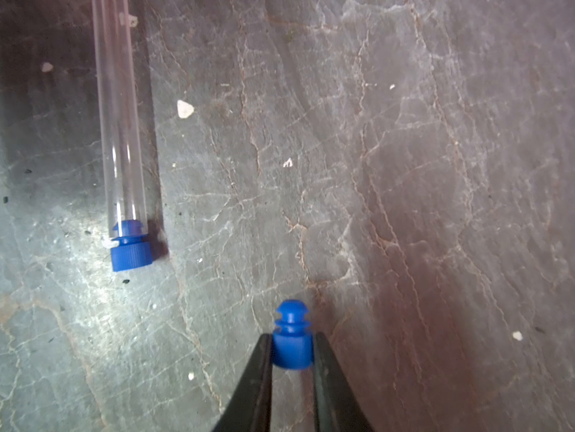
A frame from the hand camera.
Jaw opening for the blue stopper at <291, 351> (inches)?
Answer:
0.6 inches
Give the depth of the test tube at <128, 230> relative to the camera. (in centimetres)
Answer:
10.8 centimetres
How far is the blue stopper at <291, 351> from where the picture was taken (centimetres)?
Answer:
8.7 centimetres
